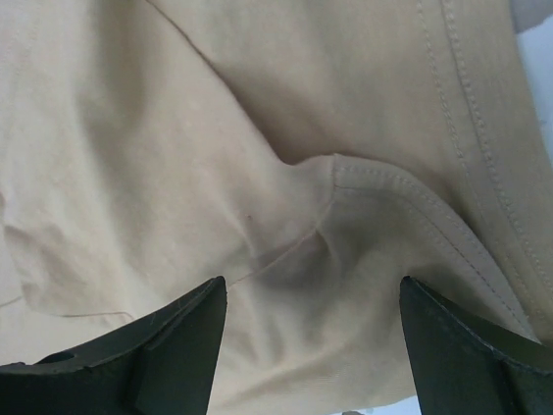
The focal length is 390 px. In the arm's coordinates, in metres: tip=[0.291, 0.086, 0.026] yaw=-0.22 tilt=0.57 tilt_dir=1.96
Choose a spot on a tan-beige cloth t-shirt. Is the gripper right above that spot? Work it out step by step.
Tan-beige cloth t-shirt: at (313, 152)
Going straight down, the gripper lands at: (321, 274)
Error right in the image ≈ -0.005 m
Error up in the image ≈ 0.049 m
Image right, in the arm's axes = (cos(yaw), sin(yaw)) = (cos(-0.22), sin(-0.22)) = (0.976, -0.218)
Image up, in the arm's axes = (-sin(yaw), cos(yaw)) = (0.218, 0.976)
Move = error right · image right + error up · image up = -0.005 · (0.976, -0.218) + 0.049 · (0.218, 0.976) = (0.006, 0.049) m
Goal = tip + move = (0.291, 0.086) + (0.006, 0.049) = (0.297, 0.135) m
Length of the move = √(0.006² + 0.049²) = 0.049 m
Lined up (within 0.02 m)? 0.049 ≥ 0.02, so no
